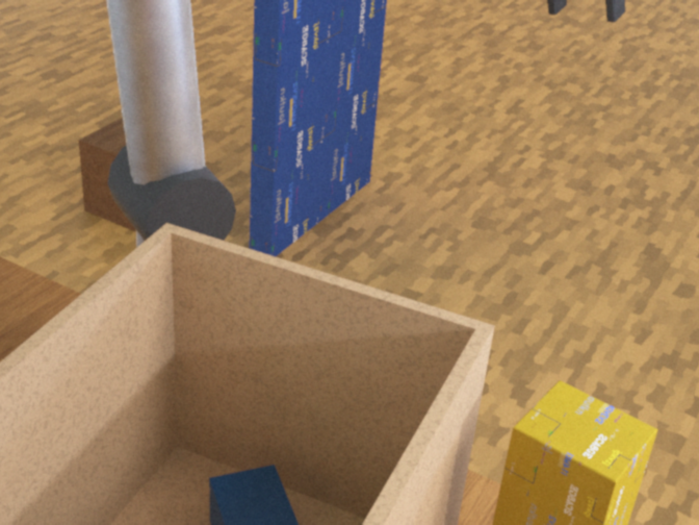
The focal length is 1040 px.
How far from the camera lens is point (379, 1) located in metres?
2.53

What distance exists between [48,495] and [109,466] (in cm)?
7.6

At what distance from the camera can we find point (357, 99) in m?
2.61

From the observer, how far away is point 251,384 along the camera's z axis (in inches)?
32.19

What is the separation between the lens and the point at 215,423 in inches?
33.76

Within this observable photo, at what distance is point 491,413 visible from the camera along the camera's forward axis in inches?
82.60

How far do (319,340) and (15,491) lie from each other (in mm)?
233

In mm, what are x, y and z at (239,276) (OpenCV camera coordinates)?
(-81, 10, 766)

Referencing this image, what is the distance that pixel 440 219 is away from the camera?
271.7 cm

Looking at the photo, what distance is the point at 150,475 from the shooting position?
85.9cm

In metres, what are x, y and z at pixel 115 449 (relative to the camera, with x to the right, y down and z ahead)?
(-0.177, 0.142, 0.790)

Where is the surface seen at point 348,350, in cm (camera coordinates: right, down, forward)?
(0.0, 6.4, 75.7)

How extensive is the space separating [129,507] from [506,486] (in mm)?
317

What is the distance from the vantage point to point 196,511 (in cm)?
83.3

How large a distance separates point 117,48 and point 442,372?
1.096 feet

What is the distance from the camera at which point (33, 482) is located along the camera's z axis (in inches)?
27.34

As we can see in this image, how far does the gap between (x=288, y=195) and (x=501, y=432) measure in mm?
783

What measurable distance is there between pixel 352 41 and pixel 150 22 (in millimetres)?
1779
